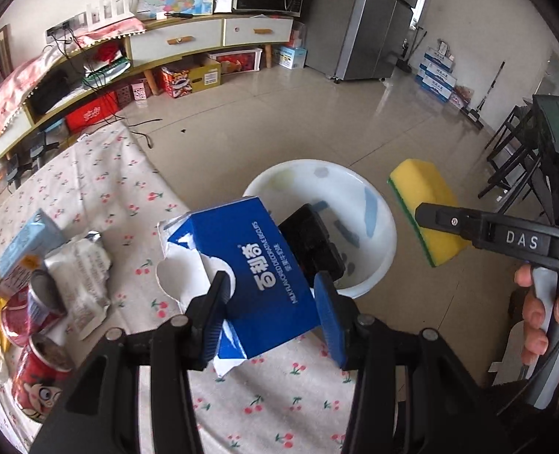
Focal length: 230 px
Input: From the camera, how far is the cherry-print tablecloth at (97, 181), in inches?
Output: 8.4 inches
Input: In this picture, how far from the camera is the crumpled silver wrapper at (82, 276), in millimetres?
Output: 140 millimetres
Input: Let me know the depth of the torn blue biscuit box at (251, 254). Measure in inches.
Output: 4.6 inches
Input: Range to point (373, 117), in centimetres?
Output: 105.9 centimetres
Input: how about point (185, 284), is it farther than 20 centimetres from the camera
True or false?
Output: False
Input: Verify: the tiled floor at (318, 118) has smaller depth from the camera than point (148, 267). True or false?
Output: False
